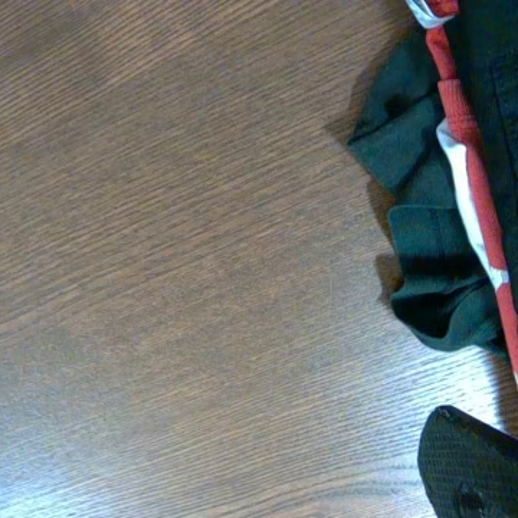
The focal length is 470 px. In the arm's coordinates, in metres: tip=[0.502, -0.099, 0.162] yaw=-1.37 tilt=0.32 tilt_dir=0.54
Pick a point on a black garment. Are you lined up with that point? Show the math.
Black garment: pixel (445, 304)
Where the gripper would land: (239, 282)
Error right in the image ≈ 0.106 m
Error up in the image ≈ -0.006 m
Image right, in the arm's axes = (cos(yaw), sin(yaw)) = (cos(-1.37), sin(-1.37)) = (0.199, -0.980)
Image up, in the arm's axes = (-sin(yaw), cos(yaw)) = (0.980, 0.199)
Move = error right · image right + error up · image up = 0.106 · (0.199, -0.980) + (-0.006) · (0.980, 0.199) = (0.015, -0.105) m
Goal = tip + move = (0.502, -0.099) + (0.015, -0.105) = (0.517, -0.204) m
Distance to move = √(0.015² + (-0.105)²) = 0.106 m
Lined up (within 0.02 m)? 0.106 ≥ 0.02, so no
